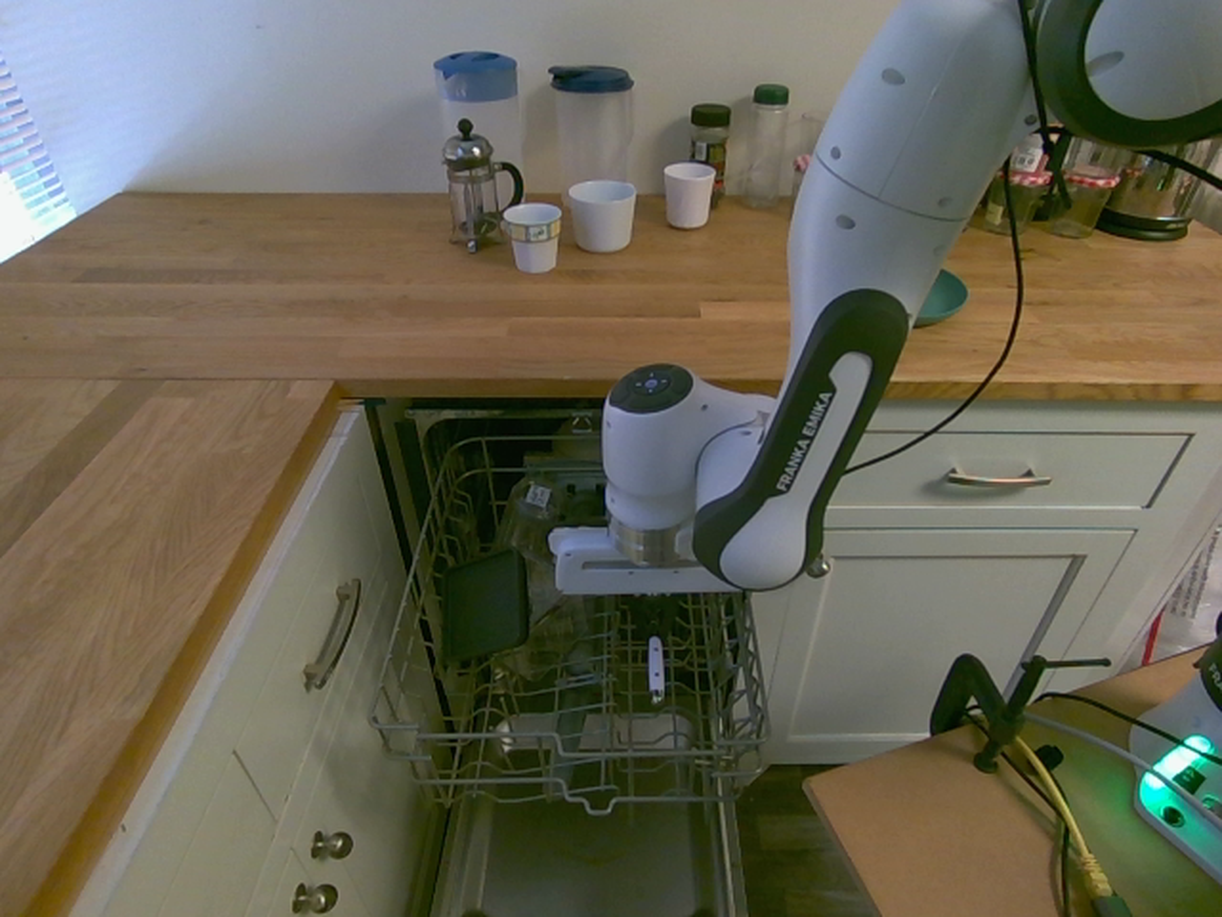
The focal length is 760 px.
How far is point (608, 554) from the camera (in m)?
0.736
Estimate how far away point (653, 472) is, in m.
0.630
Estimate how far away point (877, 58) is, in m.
0.460
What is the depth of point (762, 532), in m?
0.562
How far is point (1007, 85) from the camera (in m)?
0.433
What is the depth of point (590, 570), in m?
0.752
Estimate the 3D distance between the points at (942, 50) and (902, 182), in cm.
7.2
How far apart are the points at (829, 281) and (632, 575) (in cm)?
36.9
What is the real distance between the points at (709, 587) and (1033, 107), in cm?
48.5
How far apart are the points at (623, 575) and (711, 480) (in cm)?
18.9
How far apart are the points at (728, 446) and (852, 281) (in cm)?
17.8
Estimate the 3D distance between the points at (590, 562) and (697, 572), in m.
0.106
